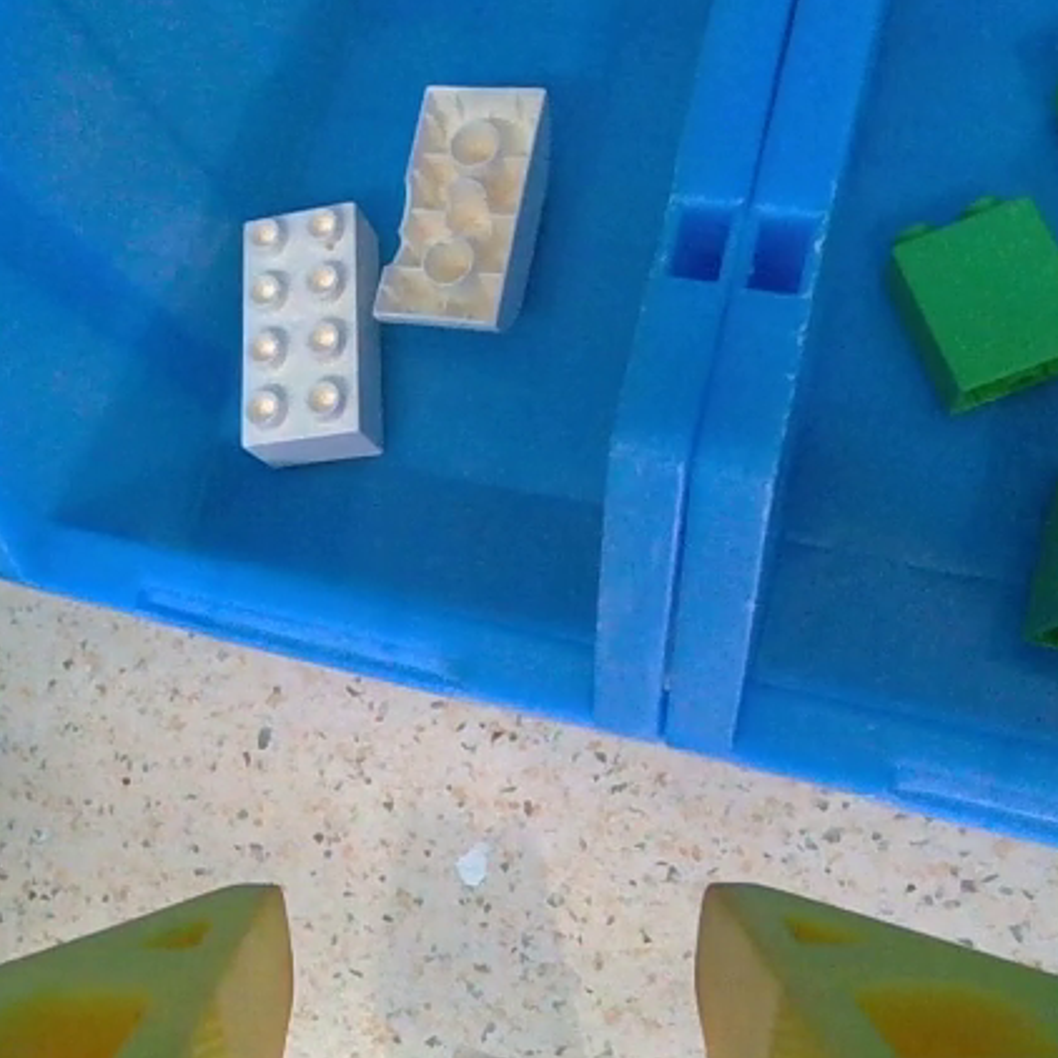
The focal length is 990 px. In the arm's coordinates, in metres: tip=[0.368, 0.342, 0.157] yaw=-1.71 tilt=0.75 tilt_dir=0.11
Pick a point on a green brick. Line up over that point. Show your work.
Green brick: at (994, 309)
Going straight down, the gripper lands at: (631, 872)
Offset right in the image: about 0.087 m
Offset up in the image: about 0.118 m
Image right, in the arm's axes = (cos(yaw), sin(yaw)) = (cos(-1.71), sin(-1.71)) = (-0.139, -0.990)
Image up, in the arm's axes = (-sin(yaw), cos(yaw)) = (0.990, -0.139)
Move = offset right * image right + offset up * image up = 0.087 * (-0.139, -0.990) + 0.118 * (0.990, -0.139) = (0.105, -0.103) m
New position = tip + move = (0.368, 0.342) + (0.105, -0.103) = (0.473, 0.239) m
Distance to move = sqrt(0.105^2 + (-0.103)^2) = 0.147 m
Lined up to begin with (within 0.02 m)? 0.147 >= 0.02, so no
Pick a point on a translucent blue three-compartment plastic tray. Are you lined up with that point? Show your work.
Translucent blue three-compartment plastic tray: at (688, 512)
Going straight down, the gripper lands at: (631, 872)
Offset right in the image: about 0.021 m
Offset up in the image: about 0.051 m
Image right, in the arm's axes = (cos(yaw), sin(yaw)) = (cos(-1.71), sin(-1.71)) = (-0.139, -0.990)
Image up, in the arm's axes = (-sin(yaw), cos(yaw)) = (0.990, -0.139)
Move = offset right * image right + offset up * image up = 0.021 * (-0.139, -0.990) + 0.051 * (0.990, -0.139) = (0.048, -0.028) m
New position = tip + move = (0.368, 0.342) + (0.048, -0.028) = (0.416, 0.314) m
Distance to move = sqrt(0.048^2 + (-0.028)^2) = 0.056 m
Lined up (within 0.02 m)? 0.056 >= 0.02, so no
